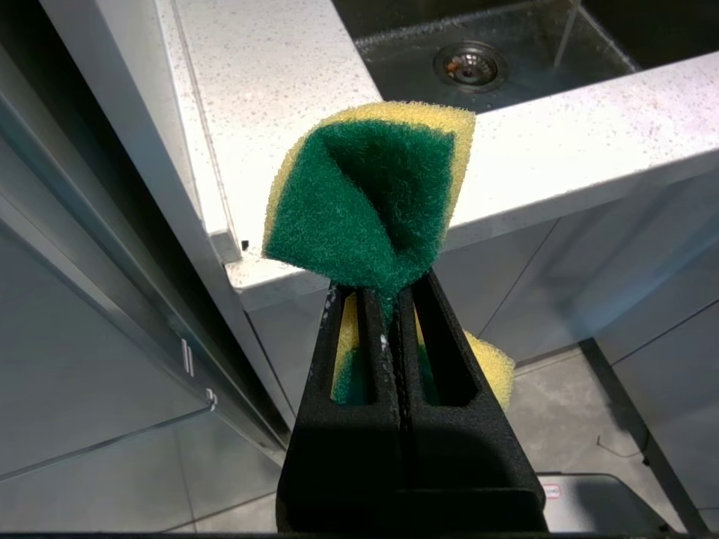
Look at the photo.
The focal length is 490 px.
Input: How far is the surface at (489,176) from me, looking through this camera?
Output: 15.6 in.
Input: How far back from the lens is the surface at (155,218)?
Output: 11.8 in.
Input: The surface at (124,284) — depth?
Output: 11.0 in.
Input: 26 in — is the surface at (521,156) closer than that to the camera?
Output: Yes.
Input: does the surface at (225,75) sit closer to the lens than the surface at (60,210) does
Output: No.
Input: How far off is the surface at (252,249) from whoever took this picture?
Output: 13.8 in.
